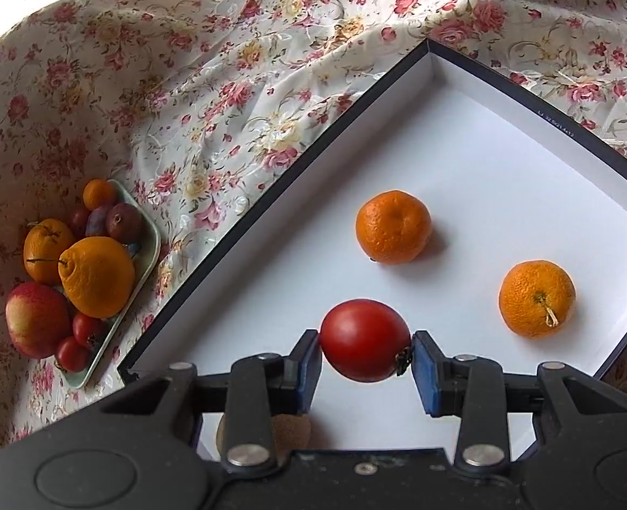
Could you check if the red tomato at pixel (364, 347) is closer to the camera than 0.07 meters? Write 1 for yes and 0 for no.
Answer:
0
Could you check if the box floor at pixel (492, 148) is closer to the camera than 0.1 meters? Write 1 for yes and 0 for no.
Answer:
0
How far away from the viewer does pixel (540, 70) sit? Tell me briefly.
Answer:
That's 0.245 meters.
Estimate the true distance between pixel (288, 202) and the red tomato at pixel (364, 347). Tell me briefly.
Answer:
Around 0.162 meters, point to point.
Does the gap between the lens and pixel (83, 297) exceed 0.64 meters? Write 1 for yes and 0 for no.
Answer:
0
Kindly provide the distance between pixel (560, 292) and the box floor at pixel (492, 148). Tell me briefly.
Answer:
Straight line: 0.112 meters.
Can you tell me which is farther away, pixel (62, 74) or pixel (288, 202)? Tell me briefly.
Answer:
I'd go with pixel (62, 74).
